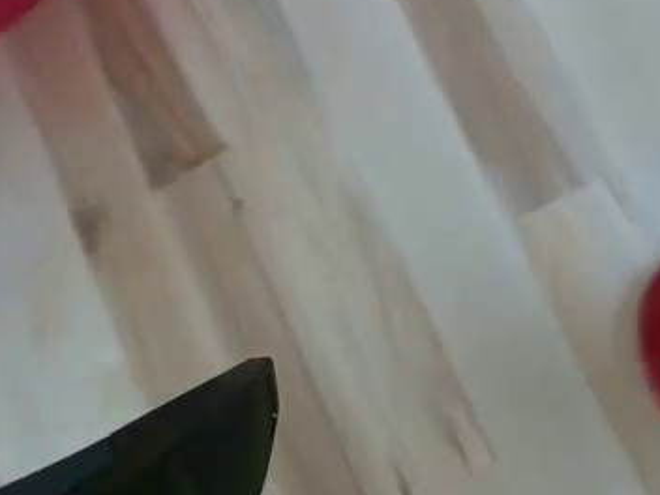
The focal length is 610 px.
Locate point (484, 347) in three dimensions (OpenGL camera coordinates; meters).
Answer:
(0.059, -0.038, -0.222)

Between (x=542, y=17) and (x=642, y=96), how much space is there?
4.9 centimetres

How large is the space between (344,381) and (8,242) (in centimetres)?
18.2

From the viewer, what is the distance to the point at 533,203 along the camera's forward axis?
22.0 centimetres

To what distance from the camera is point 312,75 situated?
0.26 m

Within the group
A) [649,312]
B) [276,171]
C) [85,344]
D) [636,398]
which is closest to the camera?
[649,312]

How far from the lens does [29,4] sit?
31.8 centimetres

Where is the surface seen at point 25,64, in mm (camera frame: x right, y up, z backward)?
(-145, 87, -321)

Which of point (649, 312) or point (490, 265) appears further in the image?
point (490, 265)

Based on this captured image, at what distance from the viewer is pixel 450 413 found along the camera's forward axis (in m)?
0.22

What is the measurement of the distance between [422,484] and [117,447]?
0.18 metres

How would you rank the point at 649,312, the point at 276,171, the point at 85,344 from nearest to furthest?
the point at 649,312, the point at 276,171, the point at 85,344

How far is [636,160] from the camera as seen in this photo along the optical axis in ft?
0.68

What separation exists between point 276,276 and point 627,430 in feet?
0.49

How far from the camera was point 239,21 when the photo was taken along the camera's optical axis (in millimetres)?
277

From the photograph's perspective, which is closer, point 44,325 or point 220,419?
point 220,419

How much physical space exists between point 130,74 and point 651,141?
0.746ft

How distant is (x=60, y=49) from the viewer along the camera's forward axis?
31.4cm

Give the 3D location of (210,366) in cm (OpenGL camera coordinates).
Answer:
(-4.9, -5.1, -26.5)

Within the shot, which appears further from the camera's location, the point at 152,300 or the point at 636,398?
the point at 152,300

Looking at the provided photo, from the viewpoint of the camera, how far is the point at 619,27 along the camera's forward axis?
0.21 m

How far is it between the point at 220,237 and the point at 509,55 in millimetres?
140

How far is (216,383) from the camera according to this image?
0.10 meters
